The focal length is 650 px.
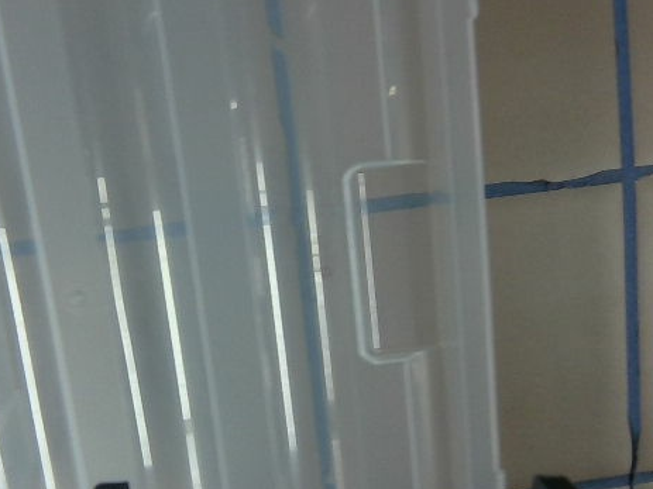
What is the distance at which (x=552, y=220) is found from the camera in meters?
0.480

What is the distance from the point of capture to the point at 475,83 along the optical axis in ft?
1.500

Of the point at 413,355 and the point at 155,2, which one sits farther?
the point at 413,355

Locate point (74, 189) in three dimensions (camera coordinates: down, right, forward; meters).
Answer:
(-0.037, -0.170, 0.431)

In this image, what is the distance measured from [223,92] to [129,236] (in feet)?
0.384

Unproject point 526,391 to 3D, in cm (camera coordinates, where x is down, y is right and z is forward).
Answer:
(11.0, 15.0, 49.8)

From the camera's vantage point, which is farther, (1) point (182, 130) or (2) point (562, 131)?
(2) point (562, 131)

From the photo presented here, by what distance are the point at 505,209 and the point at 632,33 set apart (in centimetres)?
14.8

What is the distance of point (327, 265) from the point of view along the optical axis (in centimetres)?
46.3

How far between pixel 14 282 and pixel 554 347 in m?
0.391

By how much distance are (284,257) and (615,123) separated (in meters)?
0.252

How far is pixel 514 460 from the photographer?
0.506 m

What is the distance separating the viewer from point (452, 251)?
0.473 metres

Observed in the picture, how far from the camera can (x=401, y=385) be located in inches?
19.05

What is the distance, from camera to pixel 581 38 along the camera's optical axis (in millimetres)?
462

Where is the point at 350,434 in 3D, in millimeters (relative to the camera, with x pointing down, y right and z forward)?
(142, 18, 484)

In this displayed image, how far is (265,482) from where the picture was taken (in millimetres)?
481

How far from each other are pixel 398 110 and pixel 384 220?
0.250 ft

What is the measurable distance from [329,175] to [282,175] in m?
0.032

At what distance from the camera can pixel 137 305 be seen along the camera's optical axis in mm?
448
